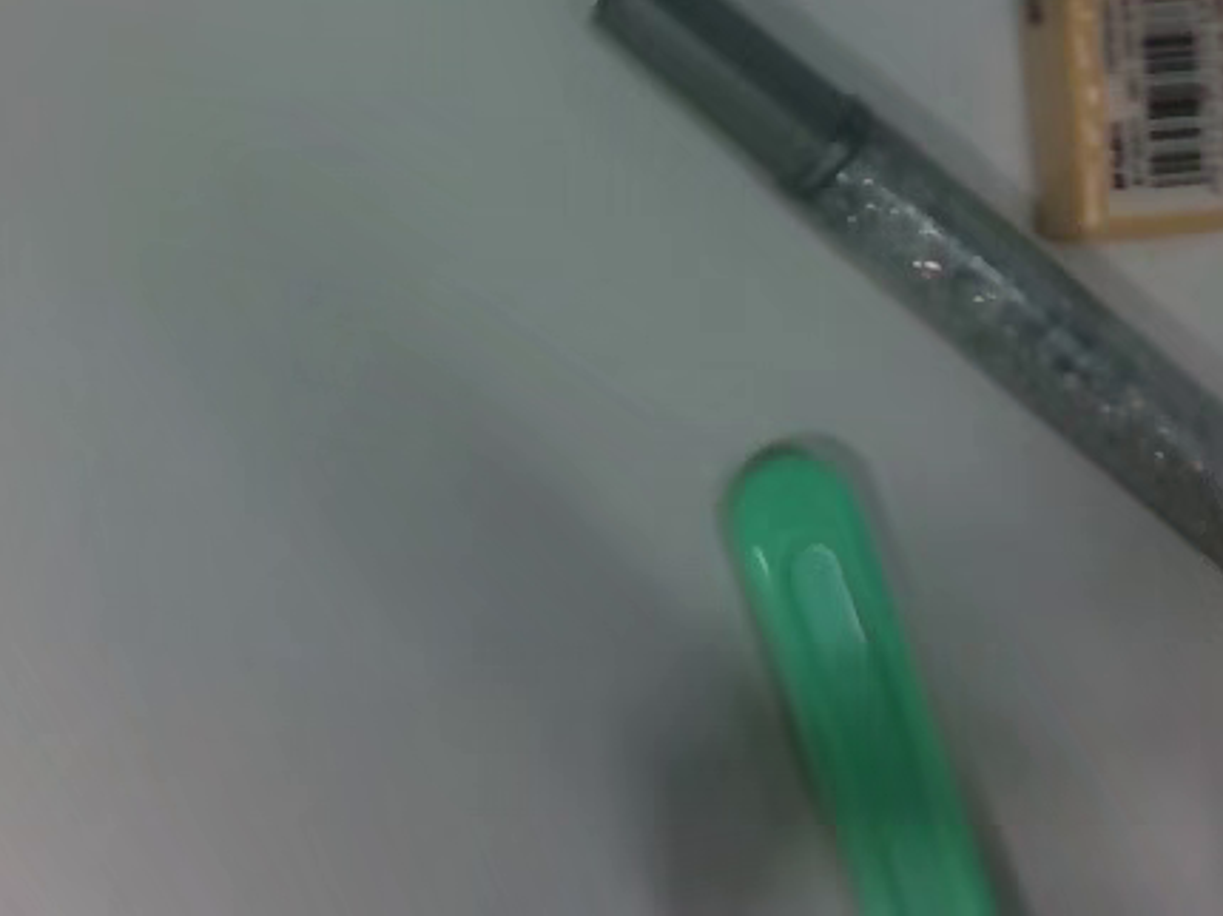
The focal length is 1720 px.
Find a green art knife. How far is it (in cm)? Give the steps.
Pixel: (857, 692)
Edge pixels: (790, 714), (914, 671)
Size in the image = √((914 - 790)² + (714 - 671)²) = 131 px
Real size ≈ 1.5 cm
Depth = focal length · real size / size in the image = 1720 · 1.5 / 131 = 19.7 cm
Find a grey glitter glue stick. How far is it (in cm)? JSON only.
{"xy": [985, 314], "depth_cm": 19.7}
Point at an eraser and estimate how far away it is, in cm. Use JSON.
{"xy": [1147, 95], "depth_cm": 19.9}
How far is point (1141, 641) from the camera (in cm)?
21.2
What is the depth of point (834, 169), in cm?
19.4
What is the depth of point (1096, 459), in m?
0.206
